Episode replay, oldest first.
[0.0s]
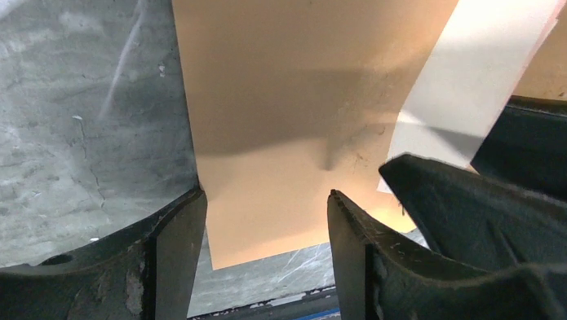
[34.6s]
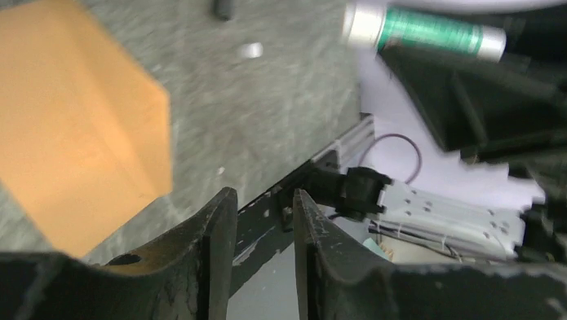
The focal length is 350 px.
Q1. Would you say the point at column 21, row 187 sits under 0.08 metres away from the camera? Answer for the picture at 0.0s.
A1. No

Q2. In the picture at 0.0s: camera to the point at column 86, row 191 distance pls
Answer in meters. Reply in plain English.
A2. The point at column 86, row 191 has a depth from the camera of 0.128 metres.

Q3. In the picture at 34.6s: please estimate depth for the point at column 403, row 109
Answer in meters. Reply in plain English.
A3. The camera is separated from the point at column 403, row 109 by 0.812 metres.

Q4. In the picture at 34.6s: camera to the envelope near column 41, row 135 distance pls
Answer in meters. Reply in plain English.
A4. The distance between the lens and the envelope near column 41, row 135 is 0.300 metres.

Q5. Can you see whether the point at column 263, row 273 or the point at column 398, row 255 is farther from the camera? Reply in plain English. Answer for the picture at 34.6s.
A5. Of the pair the point at column 263, row 273 and the point at column 398, row 255, the one farther out is the point at column 398, row 255.

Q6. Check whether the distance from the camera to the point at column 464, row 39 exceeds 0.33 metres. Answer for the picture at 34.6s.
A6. No

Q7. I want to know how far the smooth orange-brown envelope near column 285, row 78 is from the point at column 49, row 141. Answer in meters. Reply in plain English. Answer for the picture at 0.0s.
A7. The Euclidean distance from the smooth orange-brown envelope near column 285, row 78 to the point at column 49, row 141 measures 0.077 metres.

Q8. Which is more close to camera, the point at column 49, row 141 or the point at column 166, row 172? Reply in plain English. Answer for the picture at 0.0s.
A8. When the point at column 49, row 141 and the point at column 166, row 172 are compared by distance to the camera, the closer is the point at column 49, row 141.

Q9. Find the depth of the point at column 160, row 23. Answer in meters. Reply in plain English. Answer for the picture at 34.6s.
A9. The depth of the point at column 160, row 23 is 0.378 metres.

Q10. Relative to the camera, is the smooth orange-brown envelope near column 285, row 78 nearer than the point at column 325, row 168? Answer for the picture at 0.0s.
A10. Yes

